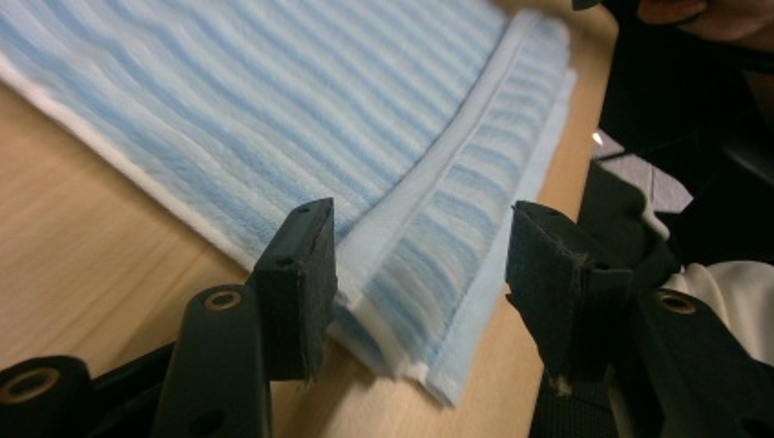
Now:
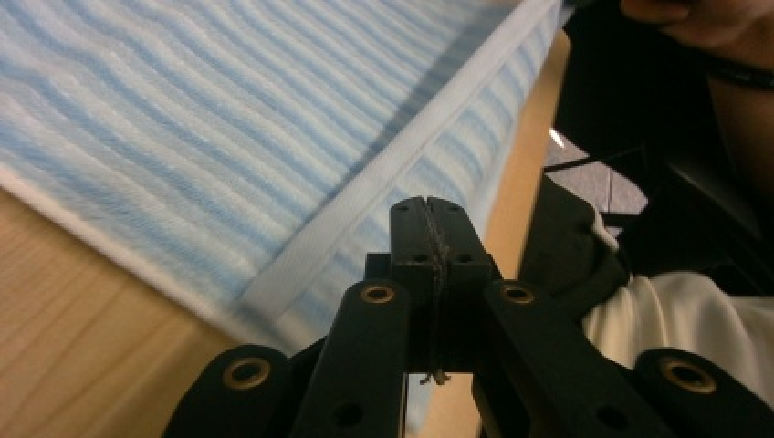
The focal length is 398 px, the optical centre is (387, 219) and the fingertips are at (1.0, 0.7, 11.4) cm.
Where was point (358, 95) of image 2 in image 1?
[406, 78]
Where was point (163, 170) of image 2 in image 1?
[220, 132]
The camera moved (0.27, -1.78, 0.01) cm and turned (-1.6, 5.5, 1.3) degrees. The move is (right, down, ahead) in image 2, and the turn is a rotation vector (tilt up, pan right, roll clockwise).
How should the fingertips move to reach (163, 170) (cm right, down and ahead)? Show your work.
Match in image 1: (220, 132)
Lens distortion: small
Without the rotation = (220, 132) rotated by (1.6, -5.5, -1.3) degrees = (170, 120)
Parallax in y = 120 - 170 = -50 px
Pixels from centre = 120 - 219 = -99 px
Depth = (focal length · move down - pixels from centre · move ahead) / parallax = (398 · (-1.78) - (-99) · 0.01) / (-50) = (-708.44 - (-0.99)) / (-50) = -707.45 / (-50) = 14.1 cm
Right of the camera = (x - centre x) · depth / focal length = (163 - 387) · 14.1 / 398 = -7.9 cm
Down from the camera = (y - centre y) · depth / focal length = (170 - 219) · 14.1 / 398 = -1.7 cm
From the fingertips = (right, down, depth) - fingertips = (-7.9, -1.7, 14.1) - (1.0, 0.7, 11.4) = (-8.9, -2.4, 2.7) cm
If I closed now, would that point be between the fingertips? no
